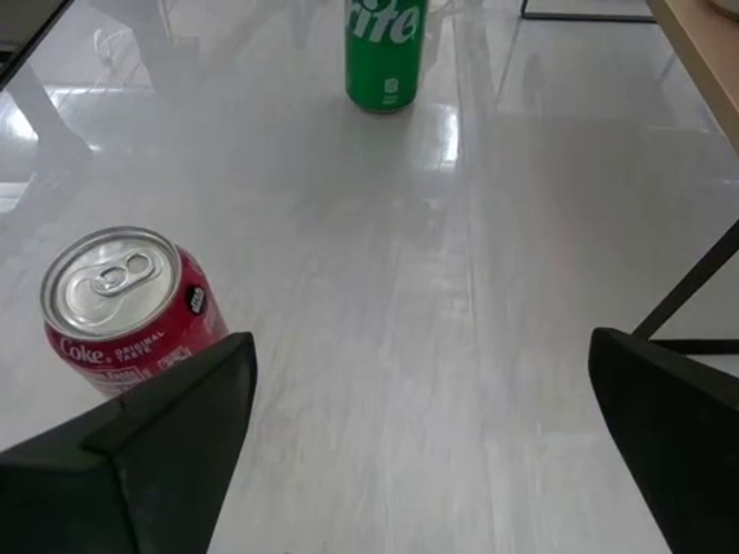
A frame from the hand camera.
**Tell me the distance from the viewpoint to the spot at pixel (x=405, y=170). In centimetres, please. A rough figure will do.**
42

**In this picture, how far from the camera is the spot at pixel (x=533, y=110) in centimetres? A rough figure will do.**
47

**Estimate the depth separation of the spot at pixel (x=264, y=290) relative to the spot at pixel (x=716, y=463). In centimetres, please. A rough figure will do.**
28

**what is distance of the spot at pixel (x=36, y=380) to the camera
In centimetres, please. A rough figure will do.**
31

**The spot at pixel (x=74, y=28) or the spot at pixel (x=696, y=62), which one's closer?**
spot at pixel (x=696, y=62)

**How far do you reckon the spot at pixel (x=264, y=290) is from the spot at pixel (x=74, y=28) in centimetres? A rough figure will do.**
40

